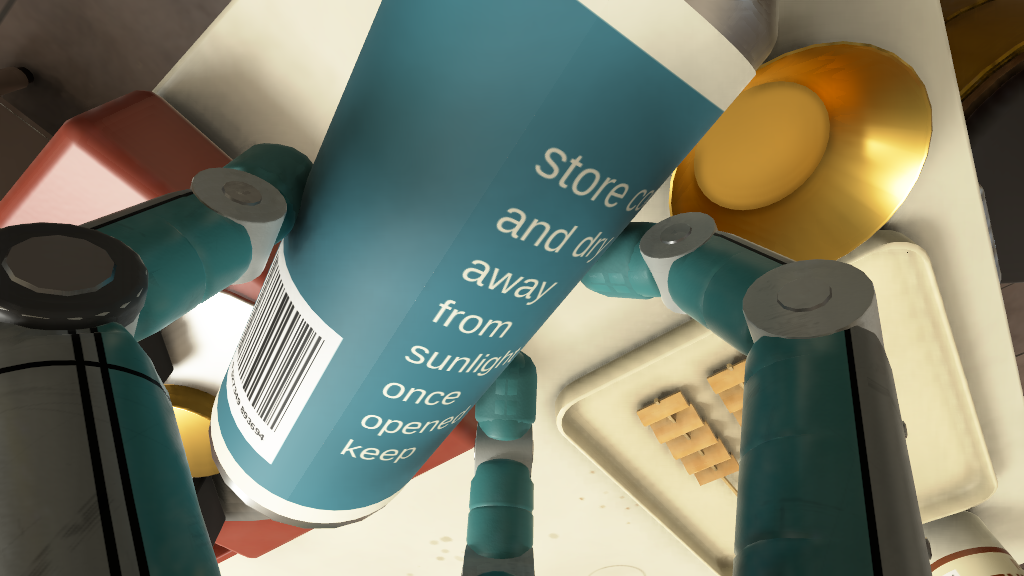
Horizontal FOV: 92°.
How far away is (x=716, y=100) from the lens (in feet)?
0.270

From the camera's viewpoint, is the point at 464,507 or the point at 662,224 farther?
the point at 464,507

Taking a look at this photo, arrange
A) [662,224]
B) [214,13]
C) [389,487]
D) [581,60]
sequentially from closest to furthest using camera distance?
[581,60] < [662,224] < [389,487] < [214,13]

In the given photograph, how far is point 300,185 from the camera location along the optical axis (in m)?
0.106

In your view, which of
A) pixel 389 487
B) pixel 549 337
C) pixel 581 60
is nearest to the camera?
pixel 581 60

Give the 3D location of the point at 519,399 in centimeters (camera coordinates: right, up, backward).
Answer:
(0.2, -3.2, -14.1)

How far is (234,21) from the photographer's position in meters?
0.241

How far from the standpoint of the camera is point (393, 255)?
0.298ft

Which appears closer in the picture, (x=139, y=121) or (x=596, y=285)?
(x=596, y=285)

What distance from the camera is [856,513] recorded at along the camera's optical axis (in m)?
0.051

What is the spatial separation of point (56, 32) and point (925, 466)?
1.424 meters

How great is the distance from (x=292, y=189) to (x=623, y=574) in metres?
0.614

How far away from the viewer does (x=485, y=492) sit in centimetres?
13.3

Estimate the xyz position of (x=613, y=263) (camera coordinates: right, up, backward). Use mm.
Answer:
(23, 6, -114)

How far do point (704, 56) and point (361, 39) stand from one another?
8.68 inches

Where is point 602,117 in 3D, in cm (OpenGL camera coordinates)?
(1.4, 2.6, -7.5)

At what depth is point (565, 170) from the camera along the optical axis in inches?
3.16

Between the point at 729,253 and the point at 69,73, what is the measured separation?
1278 millimetres

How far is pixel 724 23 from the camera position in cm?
7.1

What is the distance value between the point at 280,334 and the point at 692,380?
341 mm

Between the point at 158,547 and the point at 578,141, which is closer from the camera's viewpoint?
the point at 158,547

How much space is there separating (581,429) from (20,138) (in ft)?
3.342

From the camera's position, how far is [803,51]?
212mm
